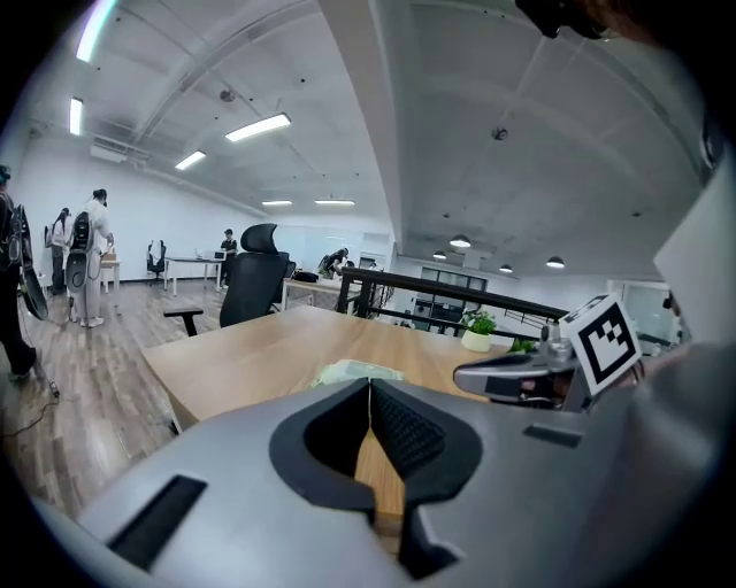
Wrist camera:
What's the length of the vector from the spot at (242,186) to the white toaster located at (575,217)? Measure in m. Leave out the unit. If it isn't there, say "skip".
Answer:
skip
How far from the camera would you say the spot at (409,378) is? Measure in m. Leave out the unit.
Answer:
0.42
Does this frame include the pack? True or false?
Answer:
true
